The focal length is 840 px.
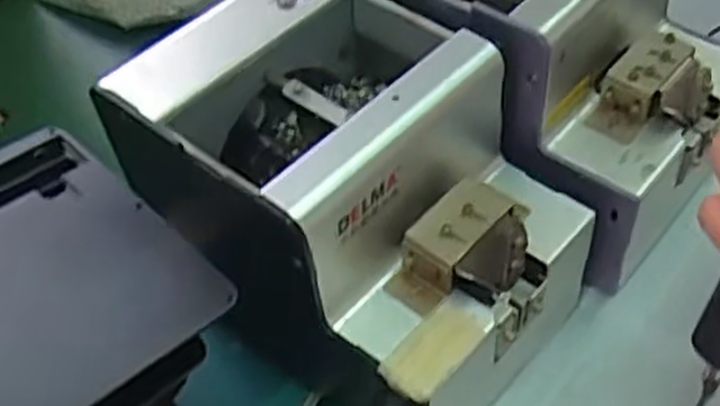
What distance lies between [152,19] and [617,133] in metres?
0.373

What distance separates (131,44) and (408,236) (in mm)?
383

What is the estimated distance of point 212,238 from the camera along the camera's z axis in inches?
16.29

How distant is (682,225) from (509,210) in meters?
0.128

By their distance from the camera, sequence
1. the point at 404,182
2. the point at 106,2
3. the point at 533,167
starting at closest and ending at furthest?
the point at 404,182, the point at 533,167, the point at 106,2

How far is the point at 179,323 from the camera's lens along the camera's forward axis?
0.334 meters

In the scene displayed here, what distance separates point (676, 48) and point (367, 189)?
0.610 ft

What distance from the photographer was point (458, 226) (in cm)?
34.8

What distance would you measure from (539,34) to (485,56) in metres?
0.026

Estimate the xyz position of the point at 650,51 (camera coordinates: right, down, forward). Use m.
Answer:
(0.142, -0.074, 0.403)

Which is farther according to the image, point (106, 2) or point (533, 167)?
point (106, 2)

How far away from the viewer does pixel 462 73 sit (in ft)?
1.150

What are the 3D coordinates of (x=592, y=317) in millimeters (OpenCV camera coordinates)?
(121, 60, 426)

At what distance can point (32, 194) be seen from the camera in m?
0.368

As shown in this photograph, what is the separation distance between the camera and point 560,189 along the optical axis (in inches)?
15.27

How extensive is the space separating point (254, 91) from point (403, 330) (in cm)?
12.4

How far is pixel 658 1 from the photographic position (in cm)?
43.3

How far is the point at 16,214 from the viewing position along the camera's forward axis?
1.197 ft

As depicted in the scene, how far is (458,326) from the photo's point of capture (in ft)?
1.123

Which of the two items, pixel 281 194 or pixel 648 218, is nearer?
pixel 281 194

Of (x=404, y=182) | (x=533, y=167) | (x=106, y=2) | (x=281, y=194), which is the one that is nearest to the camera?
(x=281, y=194)

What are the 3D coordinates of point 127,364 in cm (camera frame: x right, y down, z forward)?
(-8.9, 6.3, 33.2)
